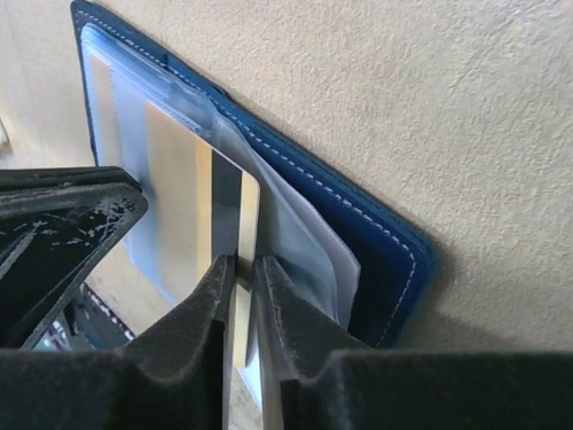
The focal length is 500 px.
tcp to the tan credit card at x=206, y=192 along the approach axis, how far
roughly 0.7 inches

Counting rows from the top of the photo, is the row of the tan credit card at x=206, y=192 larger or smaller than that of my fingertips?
smaller

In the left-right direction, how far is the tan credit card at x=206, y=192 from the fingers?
0.5 inches left

